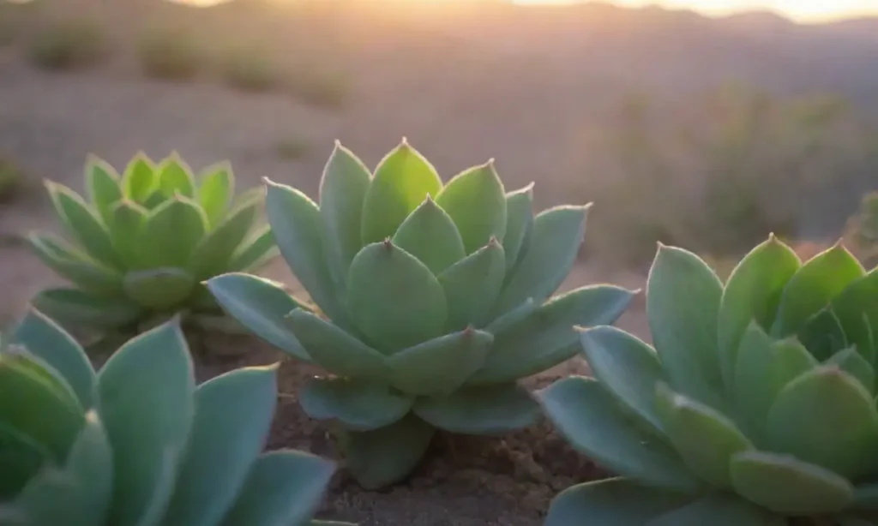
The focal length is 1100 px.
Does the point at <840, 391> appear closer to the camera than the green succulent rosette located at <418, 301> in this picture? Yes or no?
yes
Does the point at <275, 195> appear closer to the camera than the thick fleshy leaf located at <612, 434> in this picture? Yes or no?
no
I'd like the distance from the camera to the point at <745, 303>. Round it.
The depth is 14 in.
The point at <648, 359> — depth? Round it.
Roughly 14 in.
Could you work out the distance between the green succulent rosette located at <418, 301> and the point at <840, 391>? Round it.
Straight line: 5 in.
